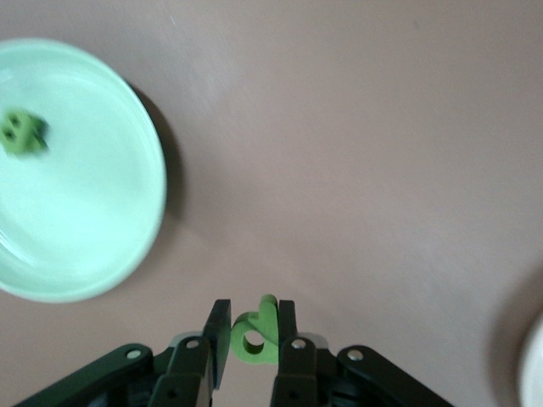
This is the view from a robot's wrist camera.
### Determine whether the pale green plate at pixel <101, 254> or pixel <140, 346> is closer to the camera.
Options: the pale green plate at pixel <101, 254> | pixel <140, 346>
pixel <140, 346>

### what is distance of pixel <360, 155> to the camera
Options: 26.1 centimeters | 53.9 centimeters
26.1 centimeters

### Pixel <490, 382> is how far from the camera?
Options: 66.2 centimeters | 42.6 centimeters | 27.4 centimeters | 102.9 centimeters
27.4 centimeters

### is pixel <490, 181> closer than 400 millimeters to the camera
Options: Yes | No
Yes

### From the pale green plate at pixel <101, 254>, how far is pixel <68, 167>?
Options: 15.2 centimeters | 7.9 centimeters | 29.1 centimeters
7.9 centimeters

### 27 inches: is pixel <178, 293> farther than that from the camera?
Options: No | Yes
No

